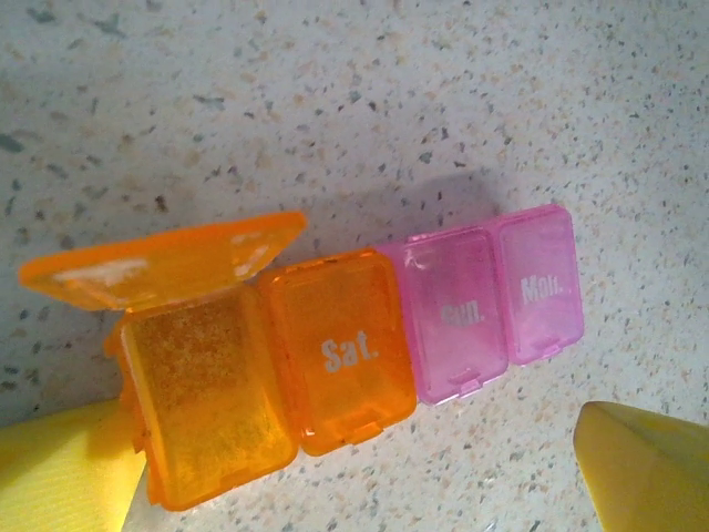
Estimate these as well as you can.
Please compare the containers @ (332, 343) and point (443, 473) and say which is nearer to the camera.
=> the containers @ (332, 343)
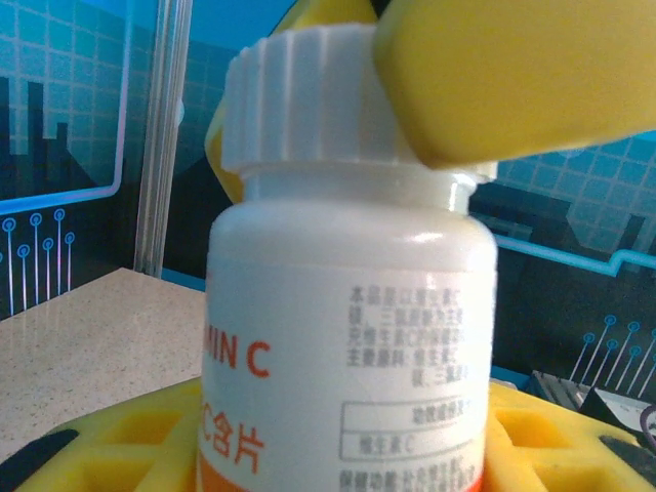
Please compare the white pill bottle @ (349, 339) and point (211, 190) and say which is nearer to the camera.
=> the white pill bottle @ (349, 339)
